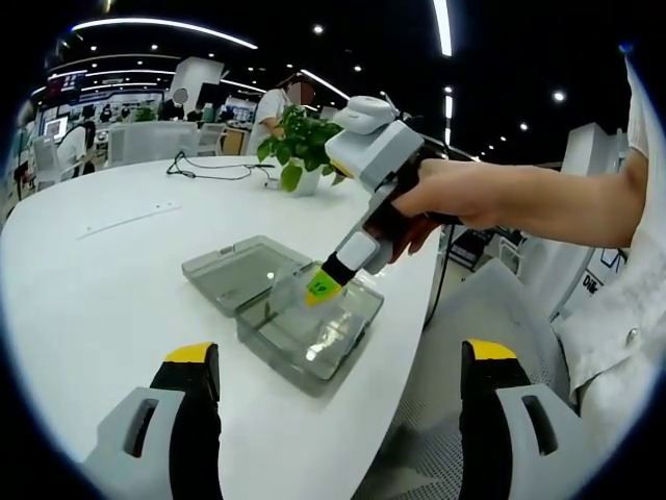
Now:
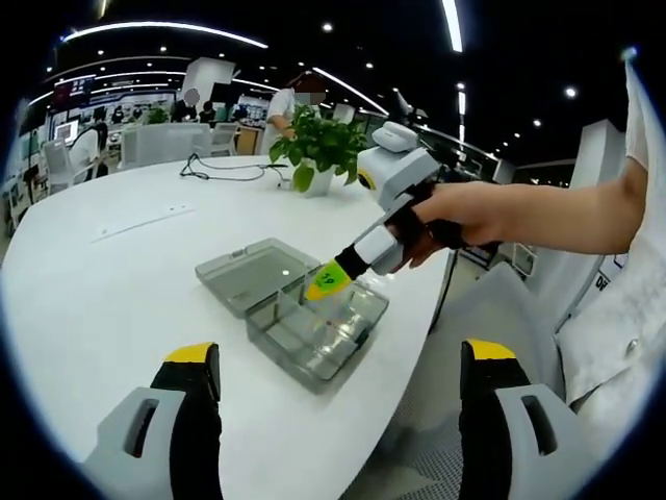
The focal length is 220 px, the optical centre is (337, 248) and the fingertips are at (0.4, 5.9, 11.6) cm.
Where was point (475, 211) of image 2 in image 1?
[468, 198]
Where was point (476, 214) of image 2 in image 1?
[469, 201]
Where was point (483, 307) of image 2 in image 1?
[477, 303]
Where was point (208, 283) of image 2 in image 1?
[195, 281]
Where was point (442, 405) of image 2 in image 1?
[440, 404]
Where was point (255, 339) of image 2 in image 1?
[246, 338]
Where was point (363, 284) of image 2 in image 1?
[356, 282]
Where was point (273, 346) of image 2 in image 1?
[266, 345]
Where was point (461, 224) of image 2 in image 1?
[453, 214]
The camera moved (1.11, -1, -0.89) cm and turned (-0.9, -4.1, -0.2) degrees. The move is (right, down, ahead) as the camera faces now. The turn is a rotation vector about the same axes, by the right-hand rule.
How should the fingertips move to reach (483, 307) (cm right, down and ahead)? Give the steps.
Same point in image 1: (477, 303)
Lens distortion: too large to triangulate
Estimated depth ≈ 27.2 cm
Right of the camera ≈ 22.1 cm
Down from the camera ≈ 9.0 cm
Offset = (right, down, depth) - fingertips = (22.1, 9.0, 27.2) - (0.4, 5.9, 11.6) = (21.7, 3.1, 15.6) cm
Between the fingers? no
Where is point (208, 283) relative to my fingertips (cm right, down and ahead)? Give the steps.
Same point in image 1: (195, 281)
Lens distortion: too large to triangulate
Estimated depth ≈ 24.8 cm
Right of the camera ≈ -16.9 cm
Down from the camera ≈ 4.6 cm
Offset = (right, down, depth) - fingertips = (-16.9, 4.6, 24.8) - (0.4, 5.9, 11.6) = (-17.3, -1.3, 13.2) cm
Between the fingers? no
